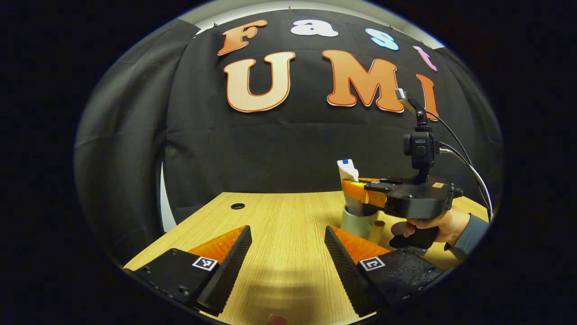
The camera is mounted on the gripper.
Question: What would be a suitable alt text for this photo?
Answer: A fisheye view of a wooden table where a hand holds a gripper device, with large letters on a black curtain behind.

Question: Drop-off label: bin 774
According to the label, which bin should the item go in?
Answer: Bin 774

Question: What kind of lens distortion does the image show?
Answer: Strong fisheye distortion

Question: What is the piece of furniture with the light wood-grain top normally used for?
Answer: It is normally used as a flat surface for working at or putting things on.

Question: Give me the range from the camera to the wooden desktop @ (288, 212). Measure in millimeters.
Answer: 489

